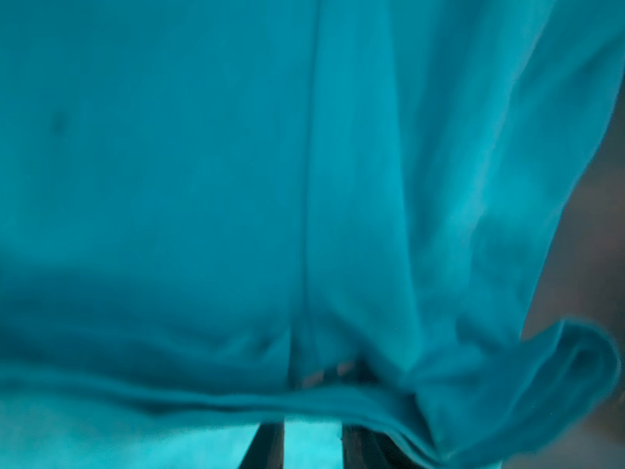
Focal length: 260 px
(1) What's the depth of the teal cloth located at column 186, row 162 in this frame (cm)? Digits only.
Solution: 8.1
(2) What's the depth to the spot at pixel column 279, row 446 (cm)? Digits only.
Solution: 7.1
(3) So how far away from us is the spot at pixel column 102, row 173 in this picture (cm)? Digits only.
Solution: 7.7
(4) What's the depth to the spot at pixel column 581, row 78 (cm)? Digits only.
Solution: 12.0
